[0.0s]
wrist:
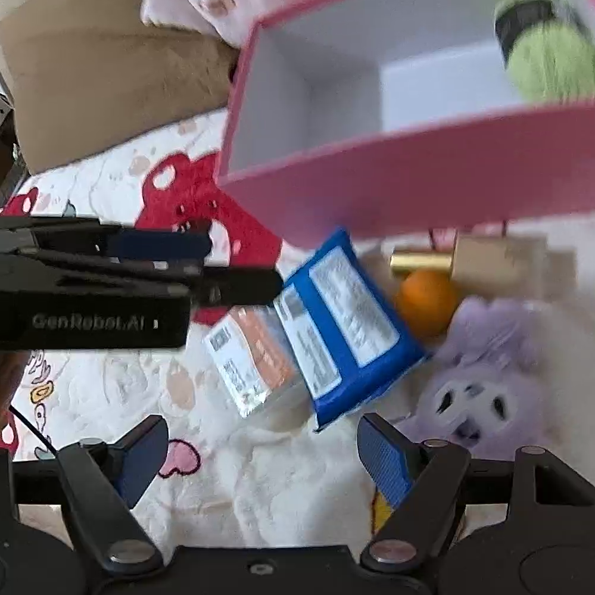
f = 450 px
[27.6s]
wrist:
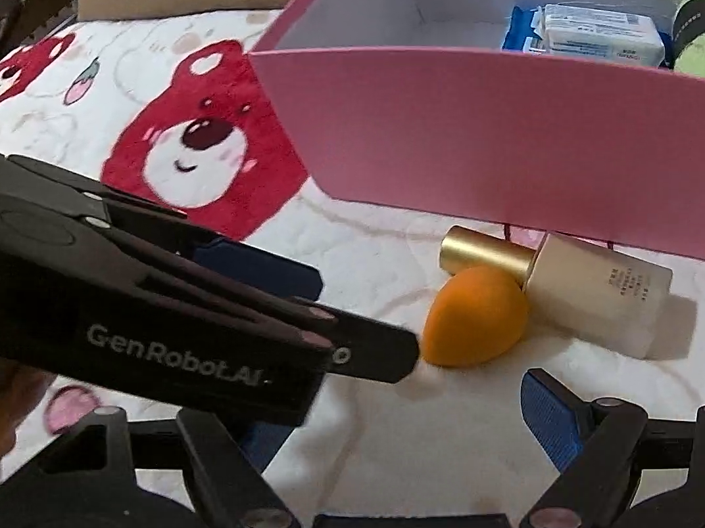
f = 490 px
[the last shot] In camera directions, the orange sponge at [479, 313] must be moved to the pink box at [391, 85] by 37 mm left, 96 mm up and 4 mm back.
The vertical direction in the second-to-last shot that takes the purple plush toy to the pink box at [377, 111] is up.
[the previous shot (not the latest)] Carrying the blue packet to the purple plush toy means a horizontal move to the right in the frame.
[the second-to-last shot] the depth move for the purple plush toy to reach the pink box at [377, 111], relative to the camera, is farther
